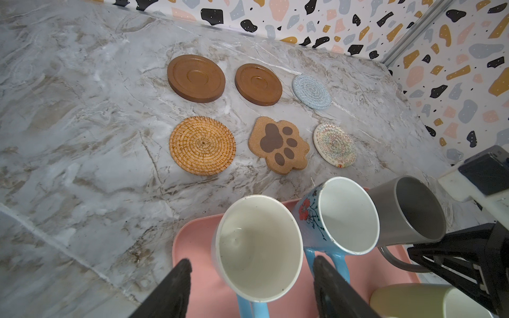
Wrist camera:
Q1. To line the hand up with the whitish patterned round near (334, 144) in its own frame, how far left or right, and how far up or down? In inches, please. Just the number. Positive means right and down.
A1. 7.1, 2.0

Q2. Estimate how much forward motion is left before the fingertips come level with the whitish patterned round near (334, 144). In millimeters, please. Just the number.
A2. 304

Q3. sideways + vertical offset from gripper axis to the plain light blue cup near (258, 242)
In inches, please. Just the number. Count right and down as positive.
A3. 0.4, 4.1

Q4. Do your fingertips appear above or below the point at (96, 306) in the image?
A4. above

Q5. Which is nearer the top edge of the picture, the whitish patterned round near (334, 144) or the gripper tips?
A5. the whitish patterned round near (334, 144)

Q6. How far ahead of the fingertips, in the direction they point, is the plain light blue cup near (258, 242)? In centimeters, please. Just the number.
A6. 10.5

